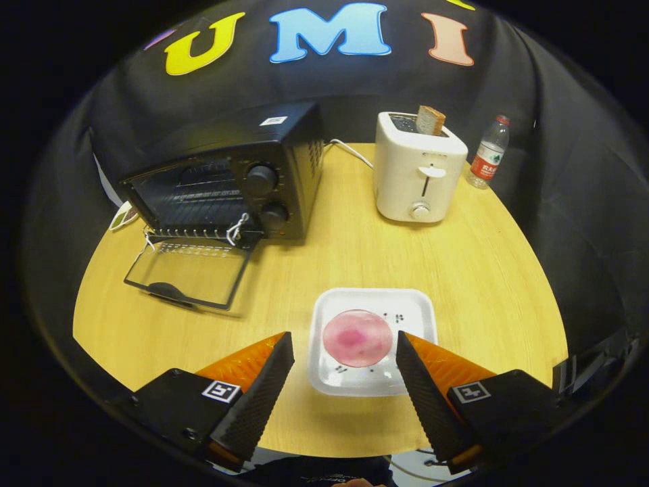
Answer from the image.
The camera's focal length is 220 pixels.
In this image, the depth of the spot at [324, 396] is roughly 190 mm.
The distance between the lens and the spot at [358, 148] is 621 mm.
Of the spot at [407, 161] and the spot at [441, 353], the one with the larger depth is the spot at [407, 161].
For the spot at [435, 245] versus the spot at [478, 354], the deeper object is the spot at [435, 245].
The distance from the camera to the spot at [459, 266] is 294 mm.
